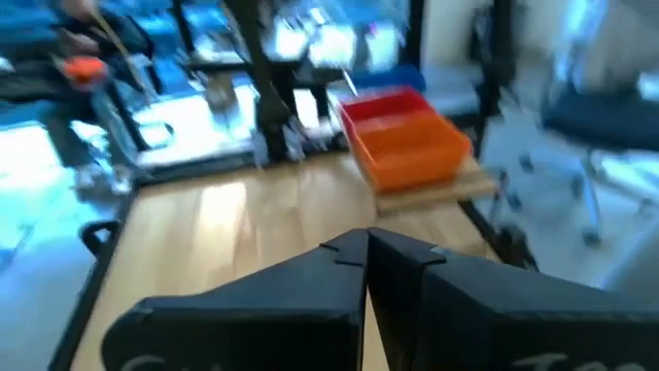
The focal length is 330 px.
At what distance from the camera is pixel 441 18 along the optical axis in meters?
2.749

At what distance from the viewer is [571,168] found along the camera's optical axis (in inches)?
73.05

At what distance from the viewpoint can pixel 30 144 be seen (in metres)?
2.518

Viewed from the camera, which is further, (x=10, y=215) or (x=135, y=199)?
(x=10, y=215)

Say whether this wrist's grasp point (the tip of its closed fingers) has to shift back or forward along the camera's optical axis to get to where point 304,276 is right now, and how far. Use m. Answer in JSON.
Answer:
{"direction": "back", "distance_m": 0.049}

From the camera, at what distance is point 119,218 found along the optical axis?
28.70 inches

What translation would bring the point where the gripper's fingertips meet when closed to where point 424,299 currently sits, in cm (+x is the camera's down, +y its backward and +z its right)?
(0.1, 4.9, 0.7)

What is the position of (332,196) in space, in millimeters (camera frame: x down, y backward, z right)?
(12, -745, -1)

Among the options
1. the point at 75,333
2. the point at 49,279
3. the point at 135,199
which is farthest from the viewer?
the point at 49,279

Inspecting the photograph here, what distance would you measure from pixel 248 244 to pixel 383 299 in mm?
601

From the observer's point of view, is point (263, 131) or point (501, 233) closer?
point (501, 233)

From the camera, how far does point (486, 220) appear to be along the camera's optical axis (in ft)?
2.031

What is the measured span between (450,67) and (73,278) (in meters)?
3.041

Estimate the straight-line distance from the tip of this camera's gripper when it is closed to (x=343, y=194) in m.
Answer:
0.640

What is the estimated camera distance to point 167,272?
61.0cm

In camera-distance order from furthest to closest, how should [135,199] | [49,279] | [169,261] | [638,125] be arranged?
1. [49,279]
2. [638,125]
3. [135,199]
4. [169,261]

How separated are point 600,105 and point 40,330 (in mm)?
2551

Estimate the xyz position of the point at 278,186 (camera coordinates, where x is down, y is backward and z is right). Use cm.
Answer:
(-1.1, -78.8, -12.7)

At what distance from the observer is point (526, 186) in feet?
5.847

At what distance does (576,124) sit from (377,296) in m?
1.640

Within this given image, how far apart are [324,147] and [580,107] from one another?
127.4 cm

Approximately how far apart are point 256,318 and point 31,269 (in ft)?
7.133

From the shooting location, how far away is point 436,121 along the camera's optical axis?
565 mm

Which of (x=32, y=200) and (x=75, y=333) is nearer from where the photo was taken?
(x=75, y=333)

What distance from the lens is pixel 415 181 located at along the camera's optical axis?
50.5 centimetres

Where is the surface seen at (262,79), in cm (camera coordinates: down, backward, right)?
(-25.3, -75.9, -16.0)

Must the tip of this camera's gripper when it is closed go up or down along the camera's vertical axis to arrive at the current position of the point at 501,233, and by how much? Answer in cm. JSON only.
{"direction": "down", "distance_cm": 5.6}
